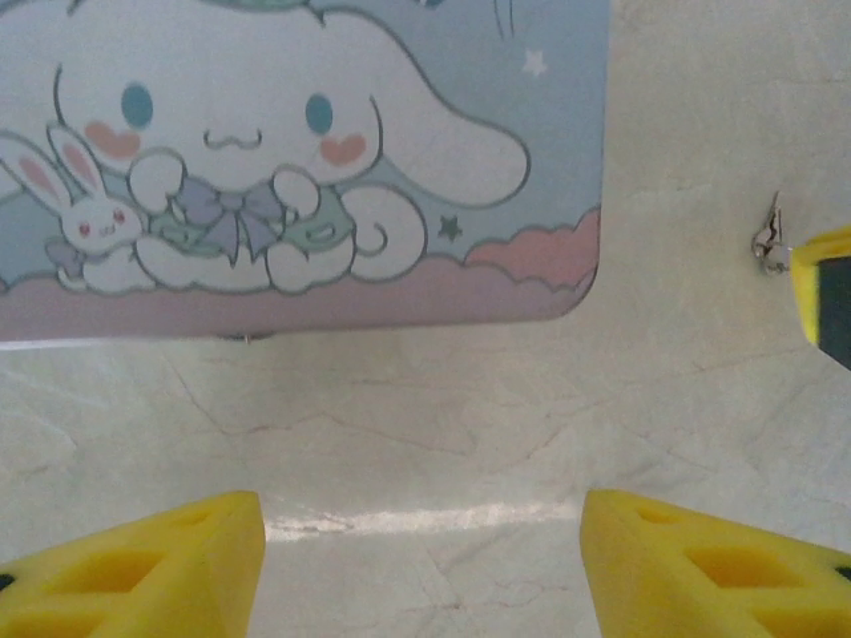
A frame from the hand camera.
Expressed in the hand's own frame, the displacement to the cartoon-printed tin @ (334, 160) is 0.018 m left, 0.055 m up and 0.046 m forward.
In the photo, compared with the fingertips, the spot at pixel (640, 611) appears lower.
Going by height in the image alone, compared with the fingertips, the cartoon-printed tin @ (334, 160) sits higher.
